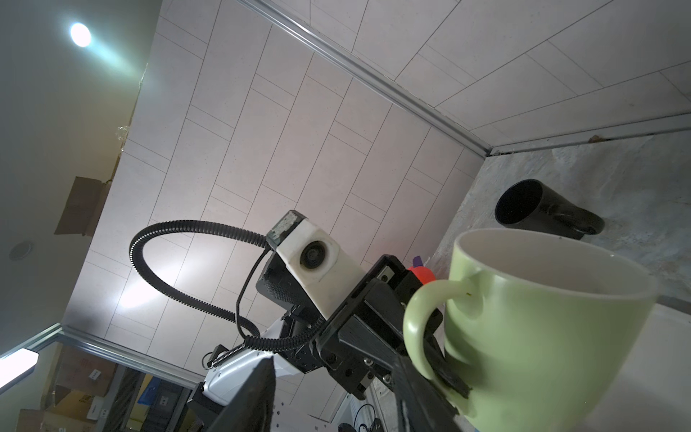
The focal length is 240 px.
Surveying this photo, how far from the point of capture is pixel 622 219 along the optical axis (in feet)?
1.157

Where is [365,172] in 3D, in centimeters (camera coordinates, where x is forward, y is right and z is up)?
(75.4, 9.4, 16.2)

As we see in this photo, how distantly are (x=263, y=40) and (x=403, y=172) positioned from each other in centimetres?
53.3

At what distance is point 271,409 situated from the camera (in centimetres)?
8.8

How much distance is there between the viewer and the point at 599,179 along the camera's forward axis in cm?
40.0

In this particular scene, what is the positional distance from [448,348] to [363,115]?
685 mm

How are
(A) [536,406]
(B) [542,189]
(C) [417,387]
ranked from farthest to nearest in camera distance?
(B) [542,189] > (A) [536,406] > (C) [417,387]

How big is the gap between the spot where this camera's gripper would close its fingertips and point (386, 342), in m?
0.090

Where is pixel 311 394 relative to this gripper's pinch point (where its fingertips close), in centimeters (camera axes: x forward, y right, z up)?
(78.0, -8.4, -50.6)

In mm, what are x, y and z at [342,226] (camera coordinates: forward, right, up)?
(778, 24, 7)

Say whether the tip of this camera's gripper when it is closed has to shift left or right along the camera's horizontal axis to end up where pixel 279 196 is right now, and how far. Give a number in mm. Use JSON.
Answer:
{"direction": "left", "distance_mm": 174}

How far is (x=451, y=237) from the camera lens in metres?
0.693

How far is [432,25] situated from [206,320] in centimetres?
93.0

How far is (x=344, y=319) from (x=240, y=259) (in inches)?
25.63

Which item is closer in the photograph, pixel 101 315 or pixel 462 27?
pixel 462 27

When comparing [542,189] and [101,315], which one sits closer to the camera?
[542,189]

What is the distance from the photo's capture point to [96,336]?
76.9 centimetres

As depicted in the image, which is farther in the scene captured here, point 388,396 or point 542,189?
point 388,396

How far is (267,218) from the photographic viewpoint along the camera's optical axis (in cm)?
75.7

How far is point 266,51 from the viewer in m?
0.675

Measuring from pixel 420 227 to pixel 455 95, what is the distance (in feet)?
1.182

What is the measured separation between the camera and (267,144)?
72.0 centimetres

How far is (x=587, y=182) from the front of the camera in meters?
0.415

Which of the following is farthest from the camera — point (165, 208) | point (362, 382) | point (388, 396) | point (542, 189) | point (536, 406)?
point (165, 208)

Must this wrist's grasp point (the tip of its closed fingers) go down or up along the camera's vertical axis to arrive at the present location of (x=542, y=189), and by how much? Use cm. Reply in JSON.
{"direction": "up", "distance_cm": 11.0}

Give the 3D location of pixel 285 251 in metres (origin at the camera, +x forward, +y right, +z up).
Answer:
(0.171, -0.035, -0.015)

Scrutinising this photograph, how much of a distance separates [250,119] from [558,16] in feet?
2.181
